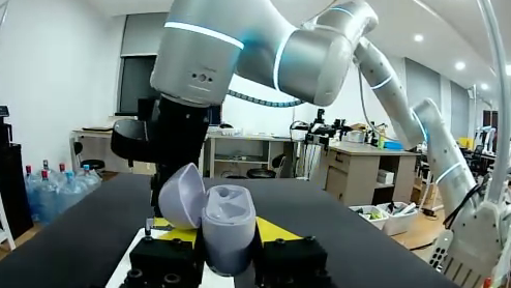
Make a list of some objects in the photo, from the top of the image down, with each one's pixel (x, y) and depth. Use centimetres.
black stool: [277, 163], 200.5 cm
black stool: [96, 165], 203.4 cm
white storage bin: [380, 223], 129.0 cm
white storage bin: [395, 225], 126.5 cm

